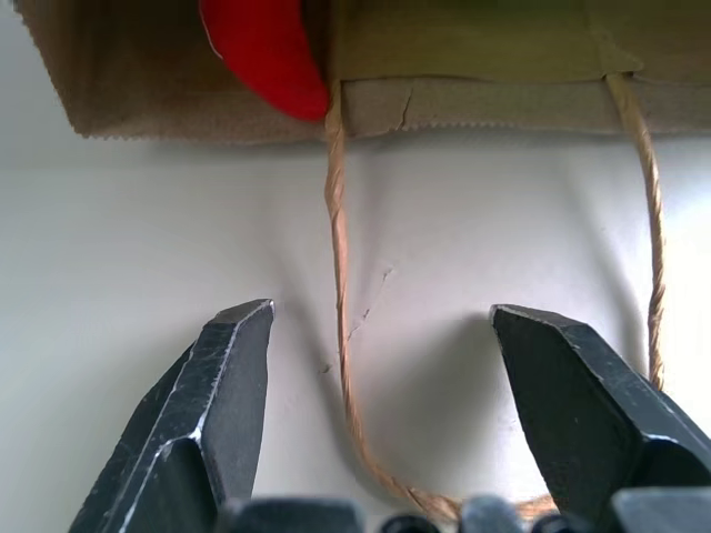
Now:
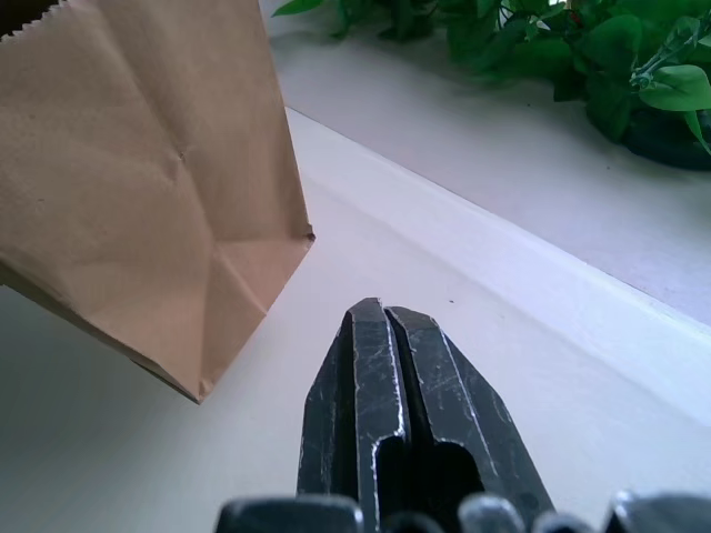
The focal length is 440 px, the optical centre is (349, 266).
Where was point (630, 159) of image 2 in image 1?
out of view
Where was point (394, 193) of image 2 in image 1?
out of view
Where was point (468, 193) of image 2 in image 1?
out of view
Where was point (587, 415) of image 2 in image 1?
out of view
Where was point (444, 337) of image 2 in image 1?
on the gripper
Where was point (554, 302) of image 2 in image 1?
out of view
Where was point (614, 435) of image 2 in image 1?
out of view
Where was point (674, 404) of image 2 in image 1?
out of view
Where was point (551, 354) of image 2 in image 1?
out of view
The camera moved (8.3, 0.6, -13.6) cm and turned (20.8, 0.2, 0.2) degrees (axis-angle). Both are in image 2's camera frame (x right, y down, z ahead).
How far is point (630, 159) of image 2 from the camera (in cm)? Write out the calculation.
Match in image 1: out of view, so can't triangulate
Depth by eye ≈ 30.7 cm
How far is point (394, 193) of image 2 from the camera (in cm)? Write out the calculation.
Match in image 1: out of view, so can't triangulate
Depth by eye ≈ 29.5 cm
